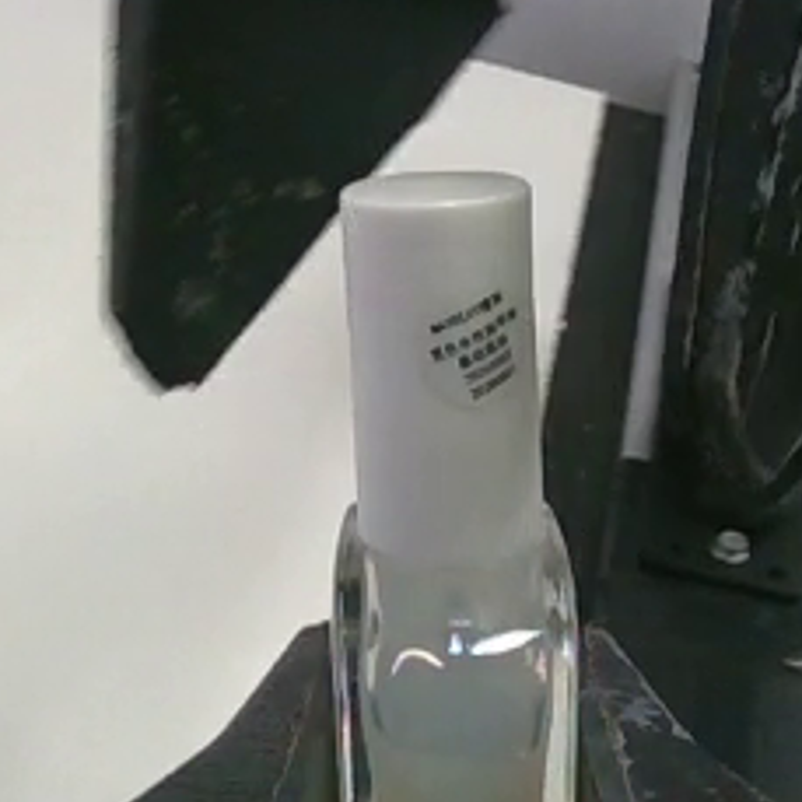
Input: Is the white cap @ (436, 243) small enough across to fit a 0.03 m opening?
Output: yes
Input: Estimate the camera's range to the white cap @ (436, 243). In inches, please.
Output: about 4 in
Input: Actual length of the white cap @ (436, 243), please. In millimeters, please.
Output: about 32 mm
